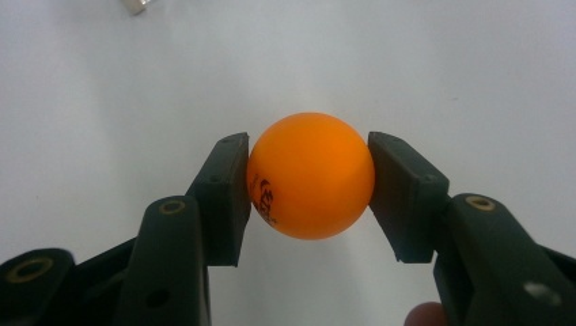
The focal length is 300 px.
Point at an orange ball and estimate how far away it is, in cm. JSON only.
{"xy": [310, 166], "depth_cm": 7.9}
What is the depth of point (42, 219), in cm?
18.2
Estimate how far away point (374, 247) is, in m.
0.171
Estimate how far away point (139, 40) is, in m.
0.186
